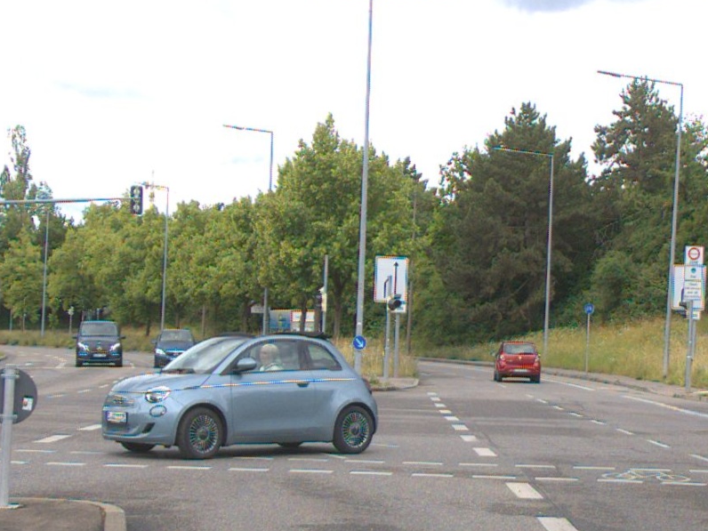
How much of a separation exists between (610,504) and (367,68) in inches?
1221

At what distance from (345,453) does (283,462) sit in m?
1.86

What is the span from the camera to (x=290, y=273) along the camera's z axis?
61.9 metres

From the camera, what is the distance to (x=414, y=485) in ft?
48.2

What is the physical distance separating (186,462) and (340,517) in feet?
18.6

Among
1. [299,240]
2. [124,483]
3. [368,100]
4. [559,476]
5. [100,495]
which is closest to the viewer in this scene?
[100,495]

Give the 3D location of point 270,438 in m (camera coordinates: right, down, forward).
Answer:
(-1.05, 2.08, 18.16)

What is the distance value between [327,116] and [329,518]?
52.8 metres

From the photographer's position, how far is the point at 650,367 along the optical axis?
193ft

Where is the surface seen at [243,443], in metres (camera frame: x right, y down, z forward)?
(-1.37, 2.12, 17.92)

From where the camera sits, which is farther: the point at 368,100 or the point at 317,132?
the point at 317,132

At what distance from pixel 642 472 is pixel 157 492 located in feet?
19.7

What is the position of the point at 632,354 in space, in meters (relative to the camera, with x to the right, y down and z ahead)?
(12.48, 3.78, 63.59)

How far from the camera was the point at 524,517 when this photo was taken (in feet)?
40.0

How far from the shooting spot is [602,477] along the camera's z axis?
15936mm

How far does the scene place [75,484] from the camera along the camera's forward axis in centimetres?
1421

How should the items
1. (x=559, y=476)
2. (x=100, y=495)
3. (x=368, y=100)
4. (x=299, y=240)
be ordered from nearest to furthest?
(x=100, y=495), (x=559, y=476), (x=368, y=100), (x=299, y=240)

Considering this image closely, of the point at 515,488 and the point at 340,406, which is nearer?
the point at 515,488

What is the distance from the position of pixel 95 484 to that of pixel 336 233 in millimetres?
47806

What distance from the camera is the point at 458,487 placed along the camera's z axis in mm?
14561

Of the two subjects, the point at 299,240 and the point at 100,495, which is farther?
the point at 299,240

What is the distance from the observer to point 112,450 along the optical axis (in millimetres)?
18936

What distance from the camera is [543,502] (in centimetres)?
1314
